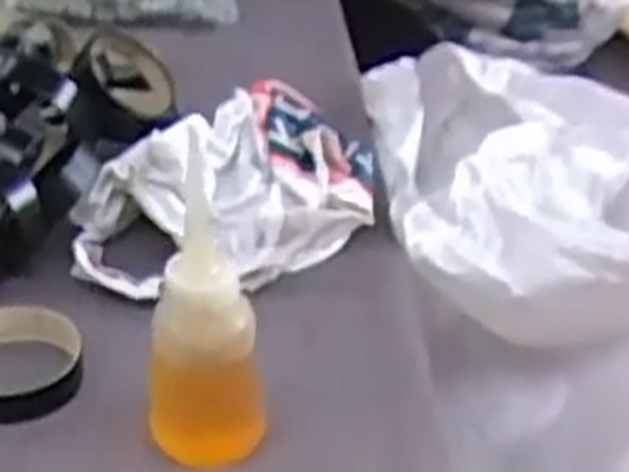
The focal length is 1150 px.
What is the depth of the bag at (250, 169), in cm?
63.8
